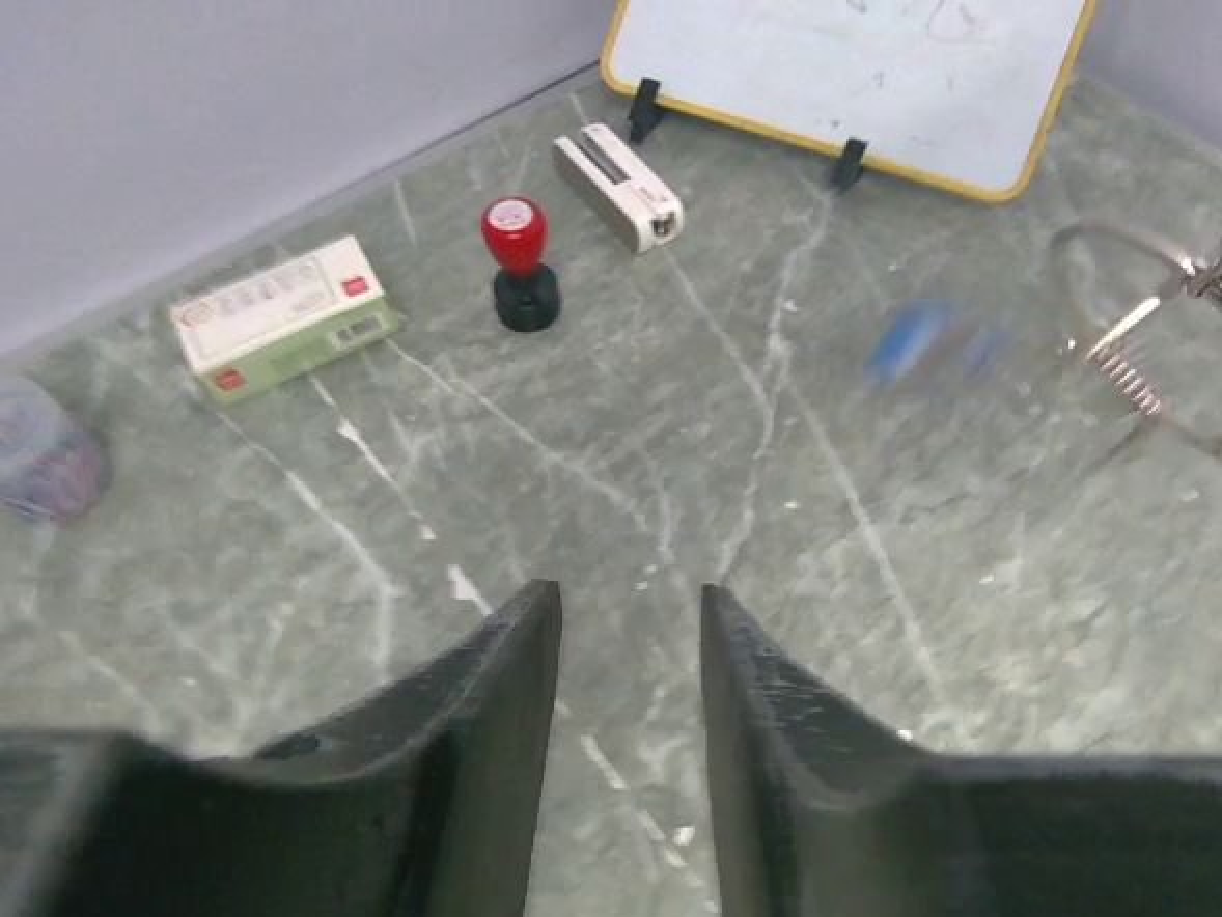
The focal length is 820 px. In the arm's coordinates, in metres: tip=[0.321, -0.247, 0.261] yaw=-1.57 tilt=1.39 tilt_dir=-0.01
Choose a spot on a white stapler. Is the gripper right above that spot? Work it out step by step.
White stapler: at (617, 187)
Spot straight below the gripper: (659, 821)
Offset right in the image ≈ -0.031 m
Offset up in the image ≈ 0.374 m
Image right, in the arm's axes = (cos(yaw), sin(yaw)) = (cos(-1.57), sin(-1.57)) = (0.001, -1.000)
Image up, in the arm's axes = (-sin(yaw), cos(yaw)) = (1.000, 0.001)
Move = offset right × image right + offset up × image up = -0.031 × (0.001, -1.000) + 0.374 × (1.000, 0.001) = (0.374, 0.031) m
Goal = tip + move = (0.321, -0.247) + (0.374, 0.031) = (0.695, -0.216) m
Distance to move = √(0.374² + 0.031²) = 0.375 m
Lined up (within 0.02 m)? 0.375 ≥ 0.02, so no
